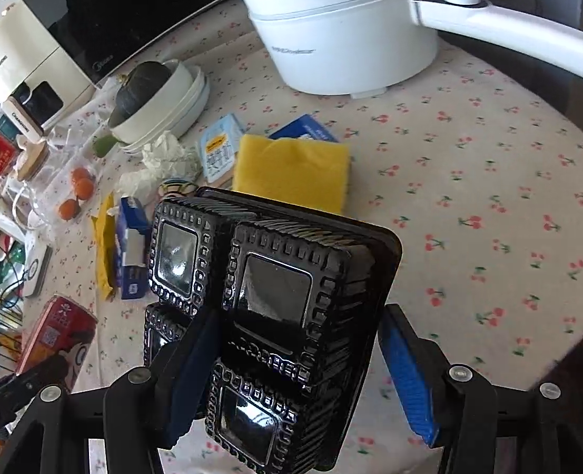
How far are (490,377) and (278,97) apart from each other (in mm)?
384

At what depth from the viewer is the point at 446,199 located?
0.236 m

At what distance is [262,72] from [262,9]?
174mm

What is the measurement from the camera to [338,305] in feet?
0.312

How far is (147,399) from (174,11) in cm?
52.4

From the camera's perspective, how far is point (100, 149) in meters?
0.436

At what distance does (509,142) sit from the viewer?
9.33 inches

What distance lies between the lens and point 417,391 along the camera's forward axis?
7.3cm

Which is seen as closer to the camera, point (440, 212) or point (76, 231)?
point (440, 212)

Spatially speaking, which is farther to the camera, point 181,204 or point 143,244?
point 143,244

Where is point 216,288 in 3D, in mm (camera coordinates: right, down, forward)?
(-29, 20, 122)

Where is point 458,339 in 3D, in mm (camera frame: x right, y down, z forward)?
(106, 66, 179)

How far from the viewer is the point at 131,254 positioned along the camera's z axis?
279 mm

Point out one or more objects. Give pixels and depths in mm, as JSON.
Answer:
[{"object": "black plastic compartment tray", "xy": [276, 326], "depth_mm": 105}]

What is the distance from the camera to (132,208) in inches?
11.60

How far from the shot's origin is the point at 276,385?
0.105 meters

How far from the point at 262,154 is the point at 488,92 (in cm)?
25.2

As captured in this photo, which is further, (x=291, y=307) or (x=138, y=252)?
(x=138, y=252)
